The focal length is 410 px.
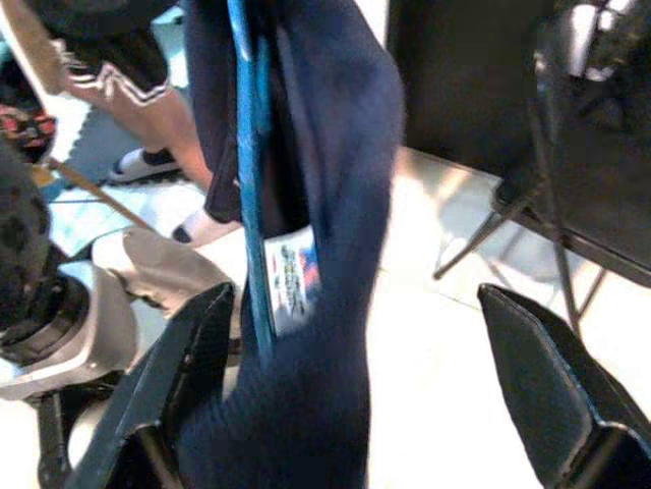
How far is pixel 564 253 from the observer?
811mm

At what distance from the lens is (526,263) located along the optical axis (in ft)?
3.592

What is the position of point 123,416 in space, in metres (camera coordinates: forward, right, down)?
(0.068, -0.033, 0.030)

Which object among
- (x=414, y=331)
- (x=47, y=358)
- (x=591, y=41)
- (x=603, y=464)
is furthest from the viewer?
(x=414, y=331)

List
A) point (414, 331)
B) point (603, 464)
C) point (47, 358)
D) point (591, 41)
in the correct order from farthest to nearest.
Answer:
point (414, 331) → point (591, 41) → point (47, 358) → point (603, 464)

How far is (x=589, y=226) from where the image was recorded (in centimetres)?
79.1

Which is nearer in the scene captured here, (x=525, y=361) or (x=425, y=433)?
(x=525, y=361)

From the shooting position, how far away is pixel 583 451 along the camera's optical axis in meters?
0.069

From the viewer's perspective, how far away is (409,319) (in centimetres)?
103.8

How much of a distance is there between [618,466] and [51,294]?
1.174 ft

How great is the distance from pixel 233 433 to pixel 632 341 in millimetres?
1176

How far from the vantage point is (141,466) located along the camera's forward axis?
0.066 meters

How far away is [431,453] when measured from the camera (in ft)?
2.892

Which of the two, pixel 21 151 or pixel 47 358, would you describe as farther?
pixel 21 151

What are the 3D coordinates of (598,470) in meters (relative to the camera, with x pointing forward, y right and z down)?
(0.069, 0.047, 0.039)

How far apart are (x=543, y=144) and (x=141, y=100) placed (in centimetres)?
76.2

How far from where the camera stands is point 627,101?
2.940ft

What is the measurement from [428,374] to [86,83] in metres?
0.989

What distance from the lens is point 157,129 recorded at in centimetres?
91.1

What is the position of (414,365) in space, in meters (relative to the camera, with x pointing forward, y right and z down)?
(0.978, 0.218, 0.305)

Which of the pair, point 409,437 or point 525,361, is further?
point 409,437

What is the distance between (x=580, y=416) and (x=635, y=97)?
1.091 meters
